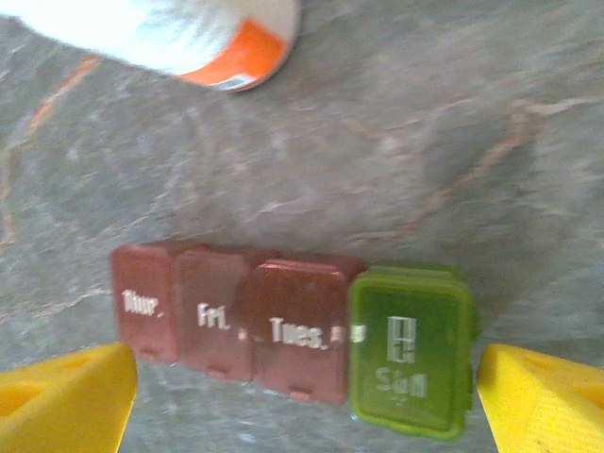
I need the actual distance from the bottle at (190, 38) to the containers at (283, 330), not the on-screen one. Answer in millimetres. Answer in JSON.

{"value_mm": 76}

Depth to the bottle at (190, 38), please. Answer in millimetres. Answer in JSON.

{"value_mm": 81}

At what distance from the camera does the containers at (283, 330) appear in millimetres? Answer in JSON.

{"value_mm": 102}

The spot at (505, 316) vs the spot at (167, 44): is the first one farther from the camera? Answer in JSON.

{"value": true}

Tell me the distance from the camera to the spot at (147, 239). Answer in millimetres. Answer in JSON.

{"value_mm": 149}

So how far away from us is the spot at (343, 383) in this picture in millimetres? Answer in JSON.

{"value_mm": 98}

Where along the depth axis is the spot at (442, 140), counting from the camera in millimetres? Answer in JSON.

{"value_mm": 101}

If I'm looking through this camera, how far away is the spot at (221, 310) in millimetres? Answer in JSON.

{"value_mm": 110}

